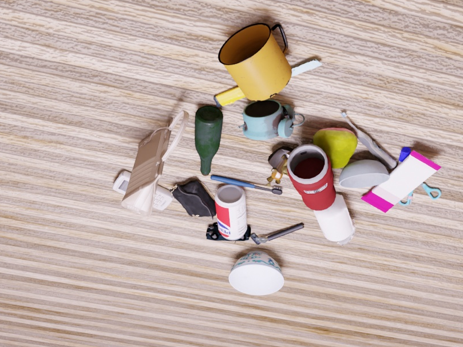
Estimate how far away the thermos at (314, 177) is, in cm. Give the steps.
Edges: (297, 146), (328, 208)
Physical size across the view ≈ 14.1 cm
Size in pixels = sqrt((328 - 297)^2 + (208 - 146)^2) = 69 px
Focal length ≈ 530 px
Depth = focal length * physical size / size in pixels = 530 * 14.1 / 69 = 108.3 cm
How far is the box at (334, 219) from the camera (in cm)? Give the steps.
Edges: (336, 194), (343, 244)
Physical size across the view ≈ 11.9 cm
Size in pixels = sqrt((343 - 336)^2 + (244 - 194)^2) = 50 px
Depth = focal length * physical size / size in pixels = 530 * 11.9 / 50 = 126.1 cm
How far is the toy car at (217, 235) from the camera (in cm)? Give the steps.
Edges: (206, 231), (250, 235)
Physical size across the view ≈ 11.2 cm
Size in pixels = sqrt((250 - 206)^2 + (235 - 231)^2) = 44 px
Depth = focal length * physical size / size in pixels = 530 * 11.2 / 44 = 134.9 cm
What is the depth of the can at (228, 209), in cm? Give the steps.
Edges: (229, 184), (232, 240)
Physical size across the view ≈ 13.1 cm
Size in pixels = sqrt((232 - 229)^2 + (240 - 184)^2) = 56 px
Depth = focal length * physical size / size in pixels = 530 * 13.1 / 56 = 124.0 cm
